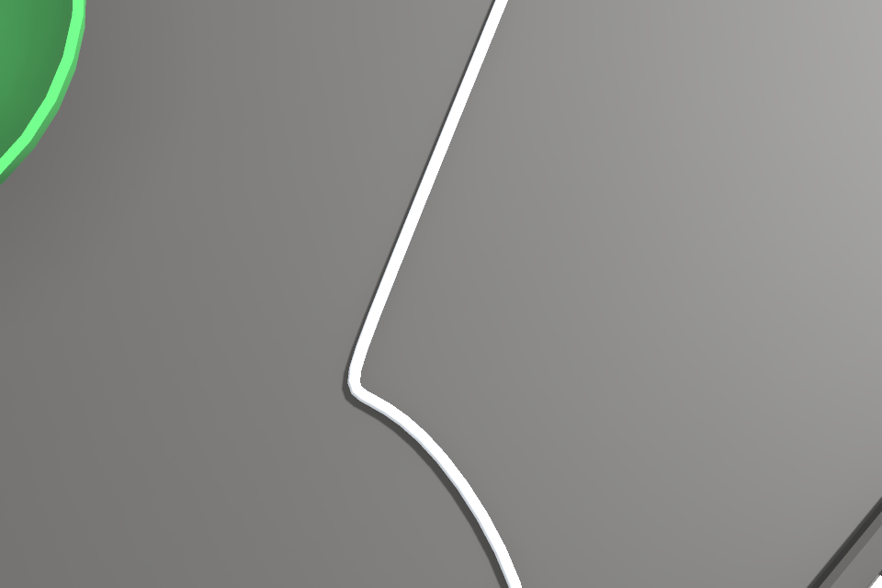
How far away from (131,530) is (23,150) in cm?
11.0

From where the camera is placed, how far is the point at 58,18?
443 mm

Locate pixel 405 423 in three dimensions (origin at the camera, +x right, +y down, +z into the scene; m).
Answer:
(-0.010, 0.036, 0.435)

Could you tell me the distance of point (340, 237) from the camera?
0.45 m

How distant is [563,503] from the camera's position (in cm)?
43.4

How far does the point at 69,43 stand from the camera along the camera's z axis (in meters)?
0.42

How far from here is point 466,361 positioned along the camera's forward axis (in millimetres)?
442

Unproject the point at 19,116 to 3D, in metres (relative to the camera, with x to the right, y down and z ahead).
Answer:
(-0.121, -0.051, 0.443)

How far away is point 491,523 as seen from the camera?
430 mm

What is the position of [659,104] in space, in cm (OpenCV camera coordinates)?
(6.5, -5.6, 45.8)

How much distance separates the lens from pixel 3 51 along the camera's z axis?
458 mm

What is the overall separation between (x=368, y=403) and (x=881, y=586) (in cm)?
14.8

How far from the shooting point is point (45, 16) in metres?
0.45

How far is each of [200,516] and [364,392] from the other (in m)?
0.06

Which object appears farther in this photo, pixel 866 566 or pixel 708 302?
pixel 708 302

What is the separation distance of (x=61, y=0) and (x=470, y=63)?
0.12m

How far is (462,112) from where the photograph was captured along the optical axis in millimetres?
458

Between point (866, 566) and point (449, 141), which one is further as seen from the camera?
point (449, 141)

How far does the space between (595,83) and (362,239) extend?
8.4 centimetres
